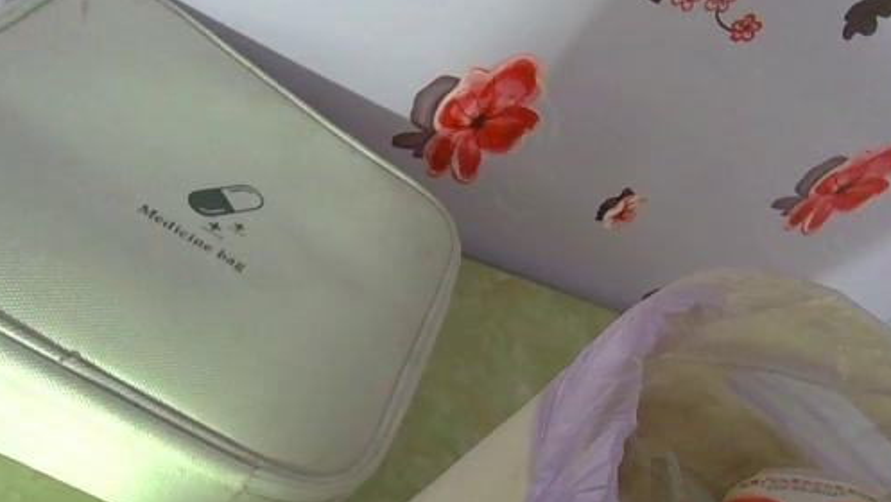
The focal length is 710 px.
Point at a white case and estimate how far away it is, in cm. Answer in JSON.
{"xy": [207, 287], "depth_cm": 32.3}
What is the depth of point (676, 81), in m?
0.499
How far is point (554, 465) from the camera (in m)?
0.105
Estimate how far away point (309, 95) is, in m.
0.463
